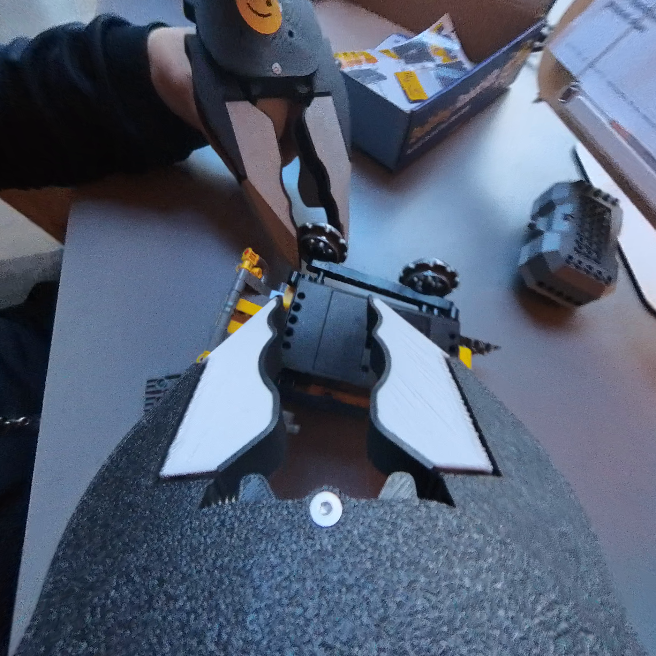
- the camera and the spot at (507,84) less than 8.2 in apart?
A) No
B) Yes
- A)
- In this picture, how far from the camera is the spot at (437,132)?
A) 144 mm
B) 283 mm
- B)
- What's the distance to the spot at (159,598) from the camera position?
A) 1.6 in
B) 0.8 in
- A)
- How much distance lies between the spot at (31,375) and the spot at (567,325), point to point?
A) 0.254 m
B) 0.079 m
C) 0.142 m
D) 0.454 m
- D)
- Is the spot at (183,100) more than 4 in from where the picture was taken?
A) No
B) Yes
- B)
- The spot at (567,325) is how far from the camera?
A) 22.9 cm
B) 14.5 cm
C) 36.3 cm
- A)
